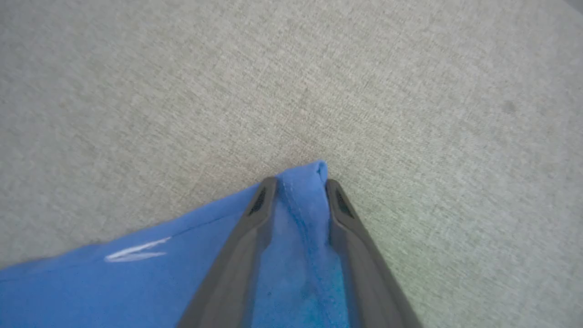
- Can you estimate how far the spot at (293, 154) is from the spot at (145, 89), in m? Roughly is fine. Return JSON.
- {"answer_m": 0.07}
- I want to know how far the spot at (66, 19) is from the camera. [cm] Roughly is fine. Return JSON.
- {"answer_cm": 10}
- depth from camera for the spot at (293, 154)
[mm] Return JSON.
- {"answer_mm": 100}
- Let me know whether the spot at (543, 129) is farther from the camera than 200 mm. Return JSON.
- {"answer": false}
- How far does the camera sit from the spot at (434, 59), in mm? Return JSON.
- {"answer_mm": 109}
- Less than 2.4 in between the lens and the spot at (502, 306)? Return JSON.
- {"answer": false}
